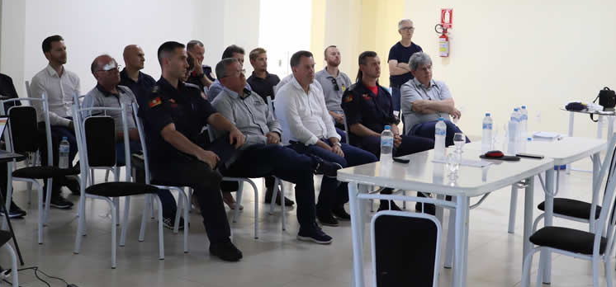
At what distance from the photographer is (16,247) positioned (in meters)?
4.88

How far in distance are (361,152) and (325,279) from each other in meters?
1.60

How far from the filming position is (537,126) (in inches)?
448

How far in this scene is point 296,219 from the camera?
20.9ft

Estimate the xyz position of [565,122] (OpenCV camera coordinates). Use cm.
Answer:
(351, -29, 1139)

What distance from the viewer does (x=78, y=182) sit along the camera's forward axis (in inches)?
264

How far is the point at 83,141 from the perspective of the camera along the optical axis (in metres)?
5.29

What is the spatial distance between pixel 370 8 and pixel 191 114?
343 inches

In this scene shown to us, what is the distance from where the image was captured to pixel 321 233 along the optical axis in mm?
5704

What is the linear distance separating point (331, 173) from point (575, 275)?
1.76 metres

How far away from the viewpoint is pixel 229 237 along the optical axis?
5.25 meters

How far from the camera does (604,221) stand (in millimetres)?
3998

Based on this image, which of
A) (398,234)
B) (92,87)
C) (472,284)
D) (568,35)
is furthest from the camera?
(568,35)

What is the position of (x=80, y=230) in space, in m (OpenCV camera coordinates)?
(-1.38, 0.53, 5.25)

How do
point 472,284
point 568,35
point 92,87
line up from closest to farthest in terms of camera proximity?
point 472,284 < point 92,87 < point 568,35

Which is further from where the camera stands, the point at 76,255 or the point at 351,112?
the point at 351,112

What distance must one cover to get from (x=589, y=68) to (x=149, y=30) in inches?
227

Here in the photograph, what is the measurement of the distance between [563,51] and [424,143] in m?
5.62

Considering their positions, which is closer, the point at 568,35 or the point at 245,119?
the point at 245,119

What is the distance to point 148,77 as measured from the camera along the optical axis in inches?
276

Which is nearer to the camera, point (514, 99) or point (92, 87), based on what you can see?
point (92, 87)

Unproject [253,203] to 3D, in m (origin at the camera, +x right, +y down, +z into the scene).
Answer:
(-0.45, 0.49, 7.03)

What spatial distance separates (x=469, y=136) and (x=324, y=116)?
19.8 feet
